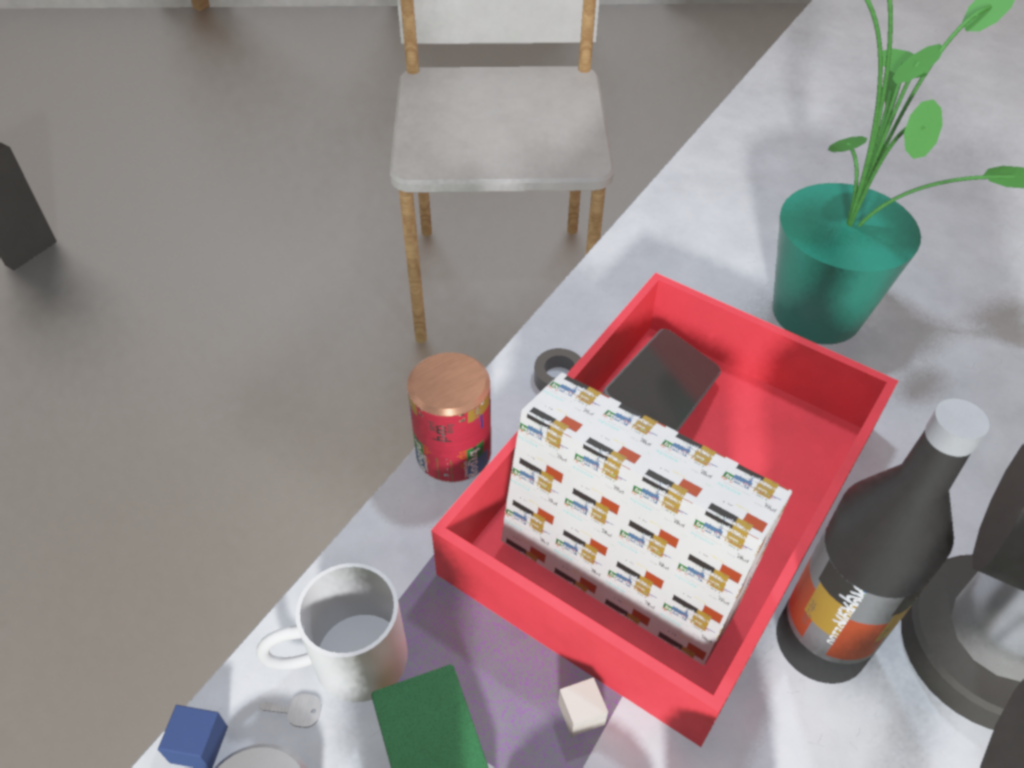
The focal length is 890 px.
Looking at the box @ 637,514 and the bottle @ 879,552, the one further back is the box.
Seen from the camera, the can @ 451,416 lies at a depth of 0.767 meters.
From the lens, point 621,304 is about 1.006 meters away.
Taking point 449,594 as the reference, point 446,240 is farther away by 1.524 meters.
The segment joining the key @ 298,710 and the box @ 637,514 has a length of 0.310 meters.
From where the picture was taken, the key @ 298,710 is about 0.703 meters away.
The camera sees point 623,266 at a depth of 1.048 meters.
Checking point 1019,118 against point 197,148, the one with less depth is point 1019,118.
